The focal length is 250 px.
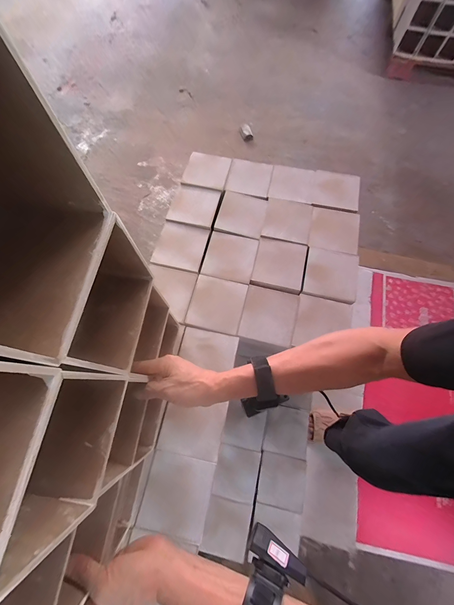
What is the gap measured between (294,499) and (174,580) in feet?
1.438

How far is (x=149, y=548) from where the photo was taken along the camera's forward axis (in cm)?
28.7

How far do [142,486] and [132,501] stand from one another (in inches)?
1.00

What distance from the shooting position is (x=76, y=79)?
1699mm

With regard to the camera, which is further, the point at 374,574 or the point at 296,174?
the point at 374,574

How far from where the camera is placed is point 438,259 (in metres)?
1.239

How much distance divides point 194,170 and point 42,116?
56.6 centimetres

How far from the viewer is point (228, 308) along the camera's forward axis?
0.514 metres

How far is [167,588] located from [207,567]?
4.7 cm

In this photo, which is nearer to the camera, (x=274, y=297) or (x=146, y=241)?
(x=274, y=297)

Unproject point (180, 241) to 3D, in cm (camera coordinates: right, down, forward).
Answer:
(-10.4, -13.6, 56.1)

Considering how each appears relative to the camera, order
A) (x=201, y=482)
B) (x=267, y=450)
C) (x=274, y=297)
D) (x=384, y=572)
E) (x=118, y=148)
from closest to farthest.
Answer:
(x=201, y=482) → (x=274, y=297) → (x=267, y=450) → (x=384, y=572) → (x=118, y=148)

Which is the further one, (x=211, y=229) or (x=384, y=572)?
(x=384, y=572)

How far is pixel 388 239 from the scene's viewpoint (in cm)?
127.7

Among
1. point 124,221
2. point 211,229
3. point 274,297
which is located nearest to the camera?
point 274,297

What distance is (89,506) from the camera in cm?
21.0

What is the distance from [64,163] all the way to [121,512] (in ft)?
1.599

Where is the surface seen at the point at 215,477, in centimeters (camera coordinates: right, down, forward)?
(-2.7, 42.8, 61.1)

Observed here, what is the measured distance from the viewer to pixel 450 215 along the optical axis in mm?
1234

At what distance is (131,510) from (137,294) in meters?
0.373

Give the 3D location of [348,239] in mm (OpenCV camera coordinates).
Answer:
(271, -140, 558)

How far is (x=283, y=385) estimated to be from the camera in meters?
0.329

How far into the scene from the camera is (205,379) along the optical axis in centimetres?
32.5
